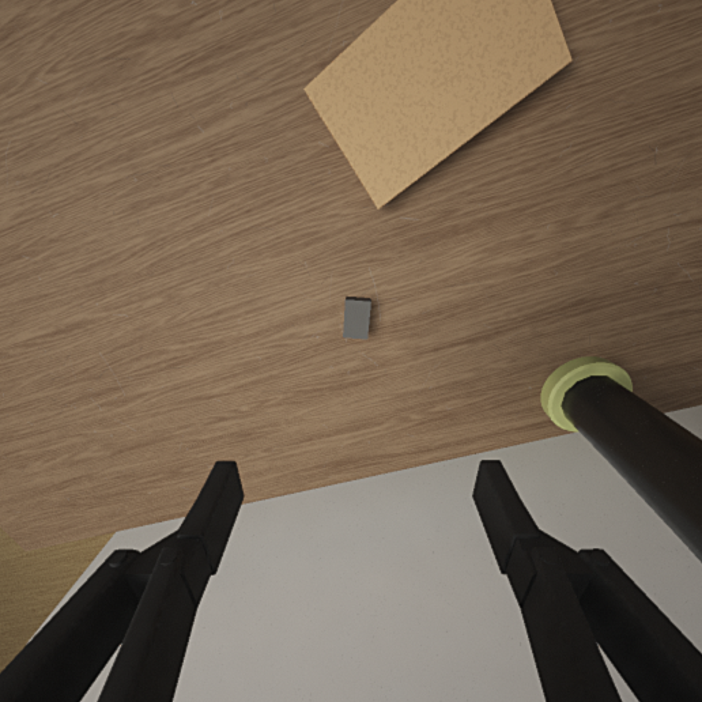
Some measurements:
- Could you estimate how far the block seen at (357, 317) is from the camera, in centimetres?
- 34.0 centimetres
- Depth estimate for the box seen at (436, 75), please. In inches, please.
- 10.1 inches
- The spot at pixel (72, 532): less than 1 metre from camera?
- yes
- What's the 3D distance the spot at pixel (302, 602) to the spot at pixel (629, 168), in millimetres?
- 608 millimetres
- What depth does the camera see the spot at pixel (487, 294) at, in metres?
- 0.341 metres
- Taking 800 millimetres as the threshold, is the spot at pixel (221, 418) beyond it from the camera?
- no
